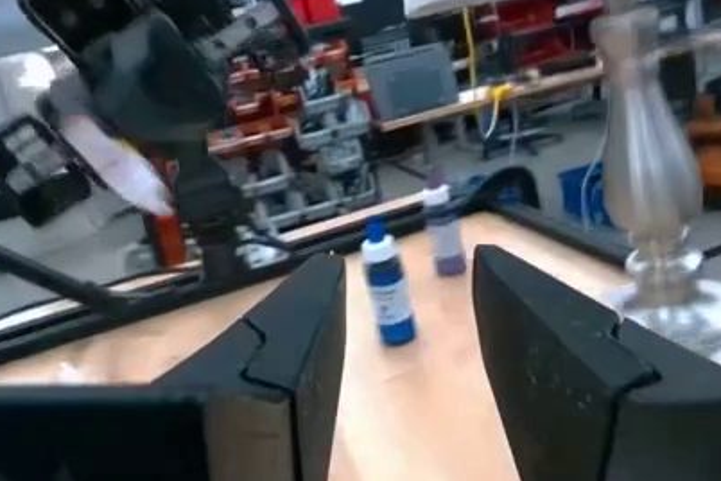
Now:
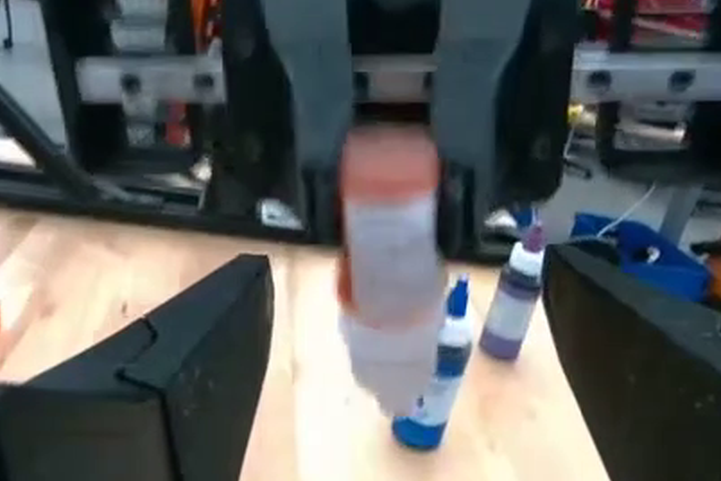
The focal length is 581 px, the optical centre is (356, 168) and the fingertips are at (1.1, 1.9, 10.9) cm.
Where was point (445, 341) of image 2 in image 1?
[368, 260]
